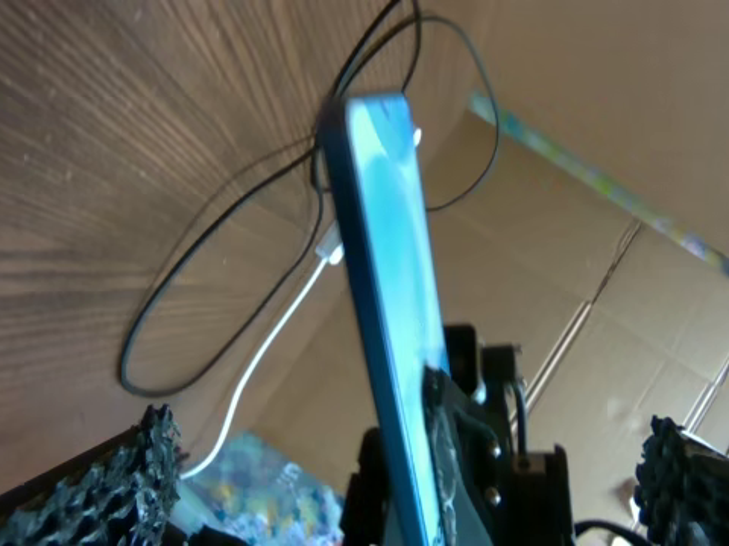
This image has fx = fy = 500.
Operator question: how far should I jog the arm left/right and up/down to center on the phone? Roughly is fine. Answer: left 0 inches / up 2 inches
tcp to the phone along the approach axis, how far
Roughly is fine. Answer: 2 inches
